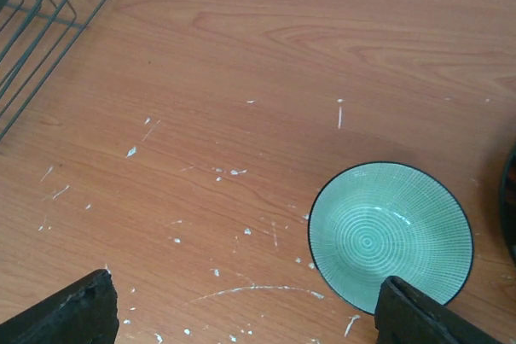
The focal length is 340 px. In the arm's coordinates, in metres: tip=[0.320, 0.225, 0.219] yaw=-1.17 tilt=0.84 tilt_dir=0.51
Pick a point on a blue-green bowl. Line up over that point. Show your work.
Blue-green bowl: pixel (388, 236)
Spot straight below the gripper: (278, 292)
Error right in the image ≈ 0.094 m
Error up in the image ≈ 0.044 m
Image right, in the arm's axes = (cos(yaw), sin(yaw)) = (cos(-1.17), sin(-1.17)) = (0.390, -0.921)
Image up, in the arm's axes = (-sin(yaw), cos(yaw)) = (0.921, 0.390)
Move = error right * image right + error up * image up = 0.094 * (0.390, -0.921) + 0.044 * (0.921, 0.390) = (0.077, -0.069) m
New position = tip + move = (0.320, 0.225) + (0.077, -0.069) = (0.397, 0.156) m
Distance to move = sqrt(0.077^2 + (-0.069)^2) = 0.103 m
Already lined up (within 0.02 m)? 0.103 >= 0.02, so no
